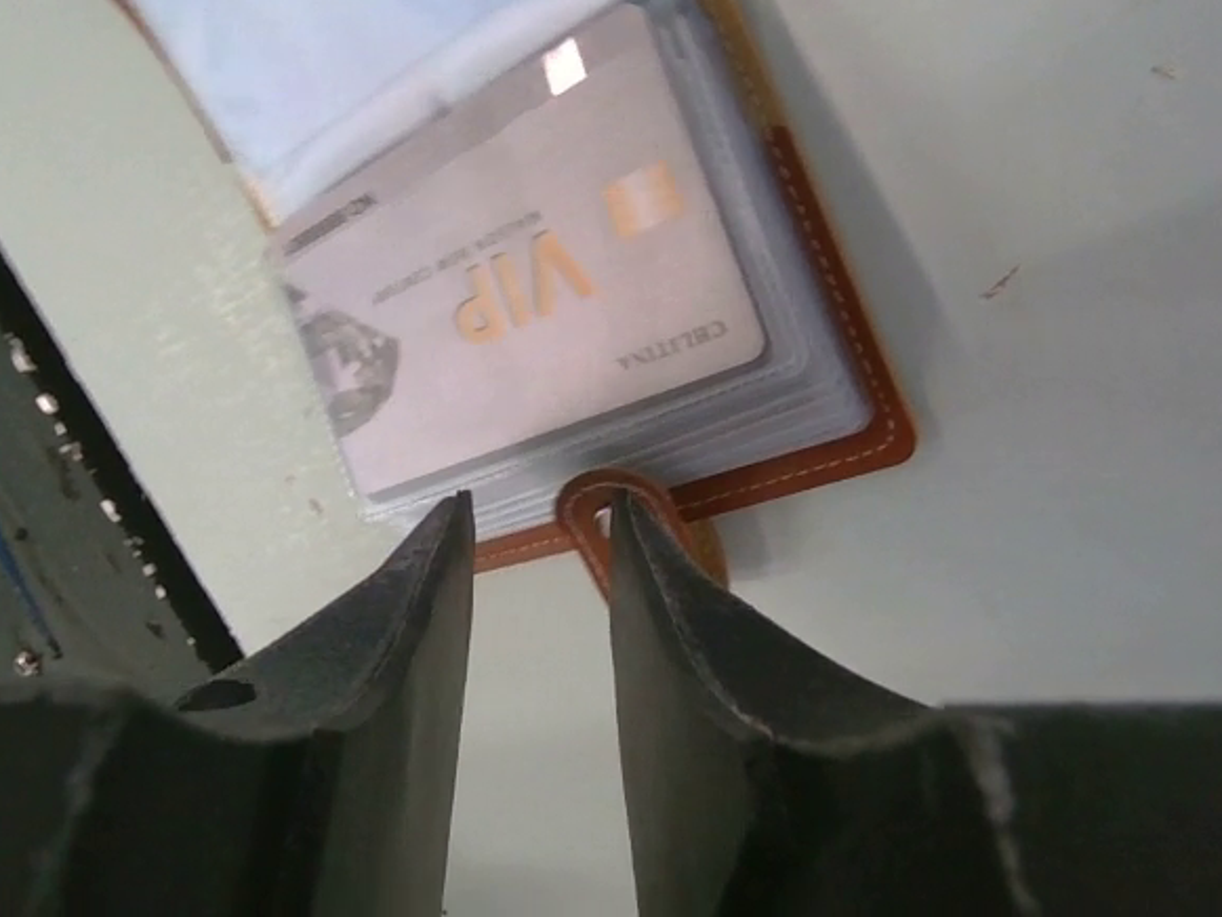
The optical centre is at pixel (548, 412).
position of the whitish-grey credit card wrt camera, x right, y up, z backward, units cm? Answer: (-0.5, 2.0, -14.7)
